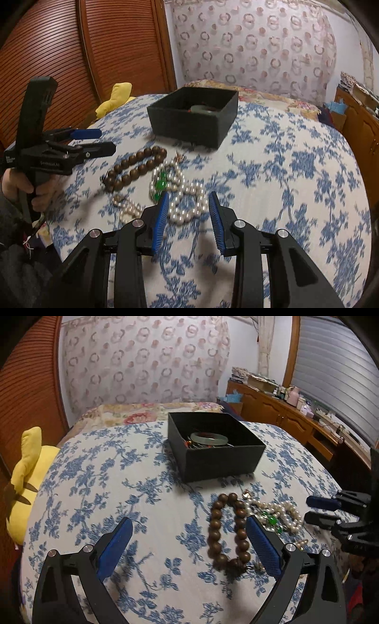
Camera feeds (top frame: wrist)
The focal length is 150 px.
Guess how far the black open box at x=194, y=120 is from the lens. Report lengths in metres. Just the number.
0.203
So how far is the black open box at x=194, y=120 from the point at x=213, y=43 (metres)? Just the number.
2.084
The point at x=213, y=43 or the point at x=241, y=172: which one is farther away from the camera?
point at x=213, y=43
Depth to the point at x=214, y=185, please. Report lengths in metres. Just the number.
0.173
What distance is the point at x=305, y=134 from the camera at (metres)? Just the number.
0.226
The point at x=179, y=184 — depth (metres)? Just the number.
0.170
is the point at x=105, y=111 further away than 0.4 metres from cam
yes
How far into the scene is the point at x=188, y=129, counting from the camera (metres)? Just the number.
0.221
